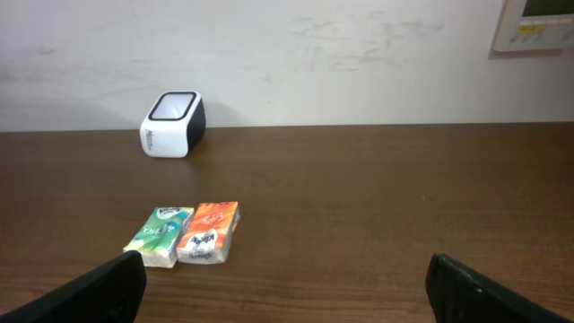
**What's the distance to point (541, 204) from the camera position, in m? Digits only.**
0.369

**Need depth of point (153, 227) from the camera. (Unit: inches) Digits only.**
12.7

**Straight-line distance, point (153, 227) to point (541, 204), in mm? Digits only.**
477

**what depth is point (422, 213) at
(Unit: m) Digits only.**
0.366

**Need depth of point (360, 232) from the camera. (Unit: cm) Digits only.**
34.1

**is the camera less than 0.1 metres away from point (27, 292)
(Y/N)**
N

